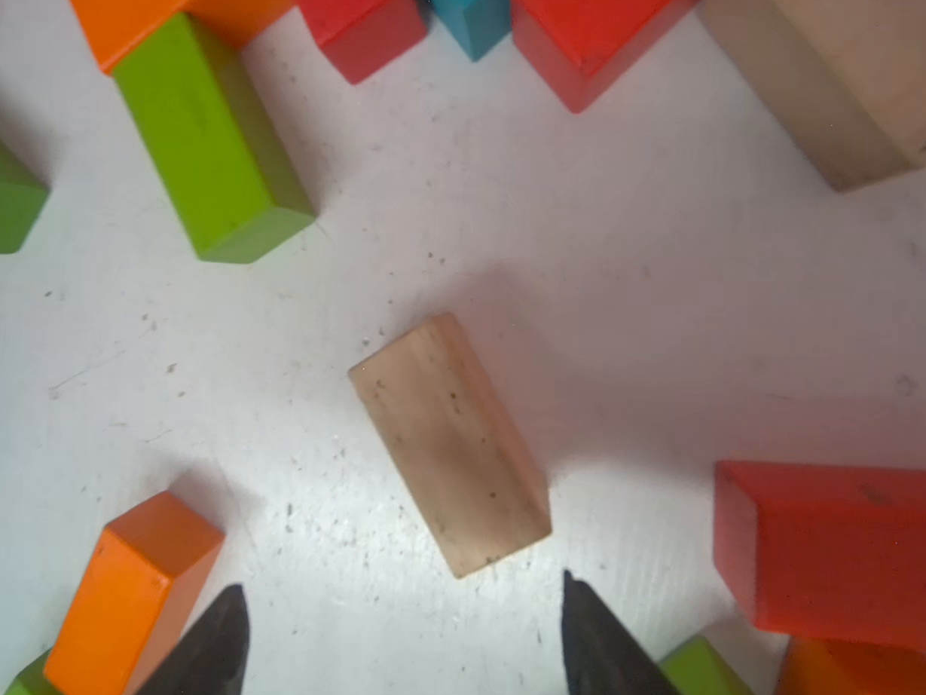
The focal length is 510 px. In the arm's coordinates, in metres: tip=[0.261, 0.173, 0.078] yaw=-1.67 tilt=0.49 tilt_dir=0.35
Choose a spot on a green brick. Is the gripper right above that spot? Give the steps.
Green brick: pixel (220, 158)
Where the gripper would land: (452, 521)
Gap right in the image ≈ -0.068 m
Gap up in the image ≈ 0.093 m
Image right, in the arm's axes = (cos(yaw), sin(yaw)) = (cos(-1.67), sin(-1.67)) = (-0.099, -0.995)
Image up, in the arm's axes = (-sin(yaw), cos(yaw)) = (0.995, -0.099)
Move = gap right × image right + gap up × image up = -0.068 × (-0.099, -0.995) + 0.093 × (0.995, -0.099) = (0.099, 0.058) m
Target = tip + move = (0.261, 0.173) + (0.099, 0.058) = (0.360, 0.231) m
Length of the move = √(0.099² + 0.058²) = 0.115 m
Lined up (within 0.02 m)? 0.115 ≥ 0.02, so no
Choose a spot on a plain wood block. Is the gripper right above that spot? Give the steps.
Plain wood block: pixel (466, 466)
Where the gripper would land: (452, 521)
Gap right in the image ≈ 0.004 m
Gap up in the image ≈ 0.014 m
Image right, in the arm's axes = (cos(yaw), sin(yaw)) = (cos(-1.67), sin(-1.67)) = (-0.099, -0.995)
Image up, in the arm's axes = (-sin(yaw), cos(yaw)) = (0.995, -0.099)
Move = gap right × image right + gap up × image up = 0.004 × (-0.099, -0.995) + 0.014 × (0.995, -0.099) = (0.014, -0.005) m
Target = tip + move = (0.261, 0.173) + (0.014, -0.005) = (0.275, 0.168) m
Length of the move = √(0.014² + (-0.005)²) = 0.015 m
Lined up (within 0.02 m)? 0.015 < 0.02, so yes
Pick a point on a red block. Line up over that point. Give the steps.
Red block: pixel (924, 560)
Where the gripper would land: (452, 521)
Gap right in the image ≈ 0.103 m
Gap up in the image ≈ 0.003 m
Image right, in the arm's axes = (cos(yaw), sin(yaw)) = (cos(-1.67), sin(-1.67)) = (-0.099, -0.995)
Image up, in the arm's axes = (-sin(yaw), cos(yaw)) = (0.995, -0.099)
Move = gap right × image right + gap up × image up = 0.103 × (-0.099, -0.995) + 0.003 × (0.995, -0.099) = (-0.007, -0.103) m
Target = tip + move = (0.261, 0.173) + (-0.007, -0.103) = (0.254, 0.070) m
Length of the move = √((-0.007)² + (-0.103)²) = 0.103 m
Lined up before moving (within 0.02 m)? 0.103 ≥ 0.02, so no
